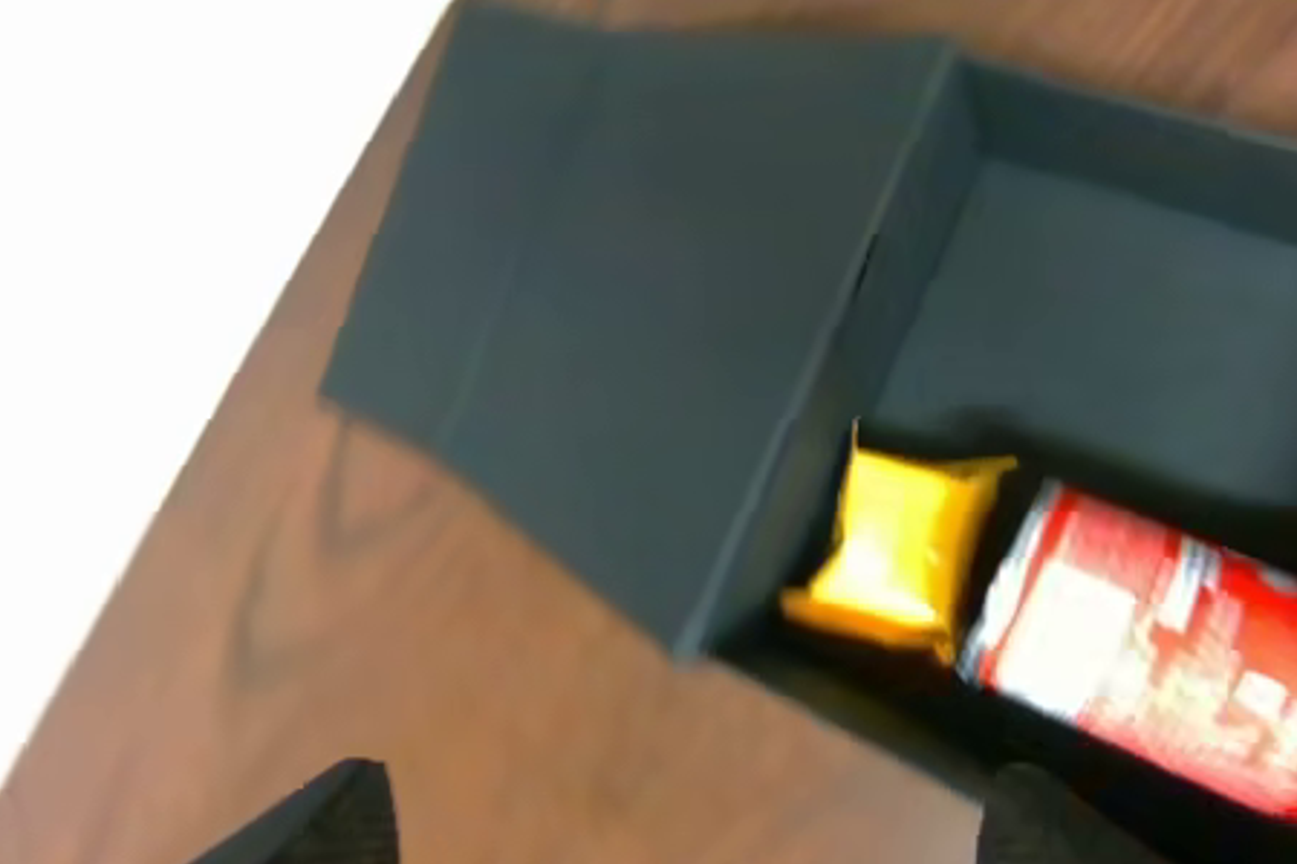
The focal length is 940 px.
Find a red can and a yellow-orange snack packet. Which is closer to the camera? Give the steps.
Red can: at (1208, 663), depth ≈ 24.3 cm
Yellow-orange snack packet: at (882, 596), depth ≈ 32.1 cm
Depths: 24.3 < 32.1
Closer: red can
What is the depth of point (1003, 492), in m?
0.330
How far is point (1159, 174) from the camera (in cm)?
28.8
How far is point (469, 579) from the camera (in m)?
0.417
